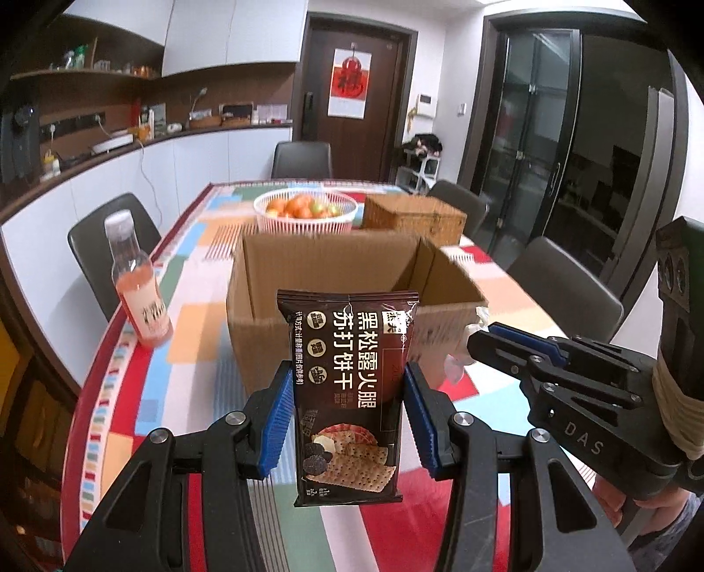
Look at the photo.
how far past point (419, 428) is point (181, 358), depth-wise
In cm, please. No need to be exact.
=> 24 centimetres
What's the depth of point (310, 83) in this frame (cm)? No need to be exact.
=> 177 centimetres
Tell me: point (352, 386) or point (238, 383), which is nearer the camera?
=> point (352, 386)
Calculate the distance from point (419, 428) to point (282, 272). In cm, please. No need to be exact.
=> 28 centimetres
